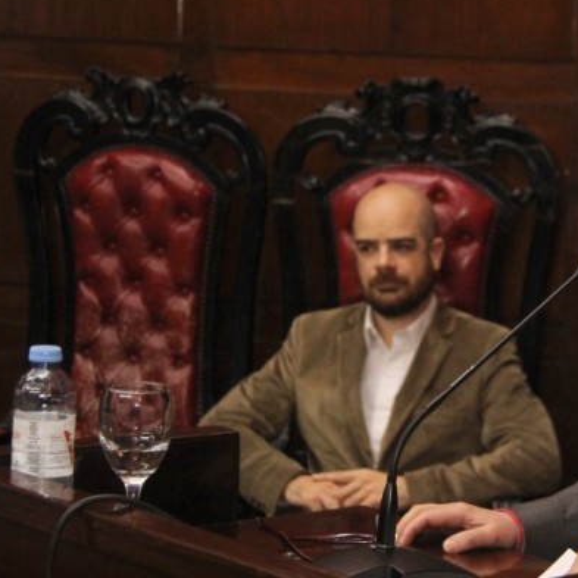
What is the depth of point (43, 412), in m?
2.104
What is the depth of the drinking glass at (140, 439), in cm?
204.9
